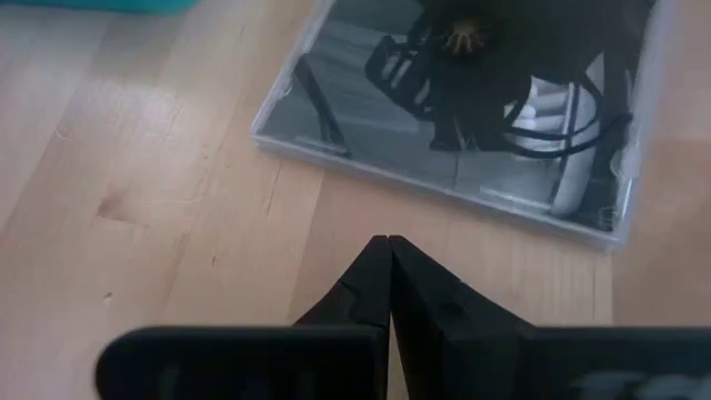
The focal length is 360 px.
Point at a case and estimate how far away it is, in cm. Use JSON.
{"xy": [478, 100], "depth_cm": 12.3}
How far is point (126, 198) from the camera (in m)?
0.143
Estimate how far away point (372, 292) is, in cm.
6.9
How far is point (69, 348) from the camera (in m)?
0.122
